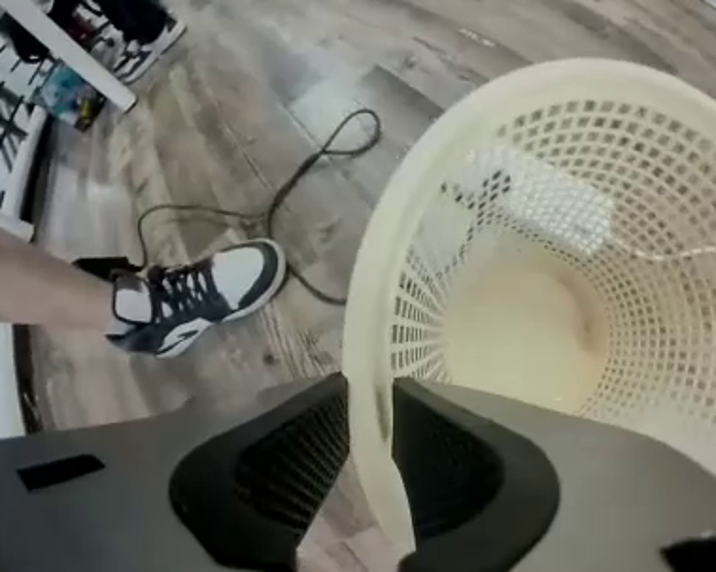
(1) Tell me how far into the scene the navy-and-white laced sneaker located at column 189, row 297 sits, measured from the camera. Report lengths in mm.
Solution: 365 mm
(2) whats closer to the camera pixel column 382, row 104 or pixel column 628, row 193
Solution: pixel column 628, row 193
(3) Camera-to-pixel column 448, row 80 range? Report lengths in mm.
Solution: 384 mm
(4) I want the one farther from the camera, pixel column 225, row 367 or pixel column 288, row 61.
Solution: pixel column 288, row 61
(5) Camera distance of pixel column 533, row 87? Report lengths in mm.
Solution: 105 mm
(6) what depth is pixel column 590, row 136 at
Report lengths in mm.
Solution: 122 mm
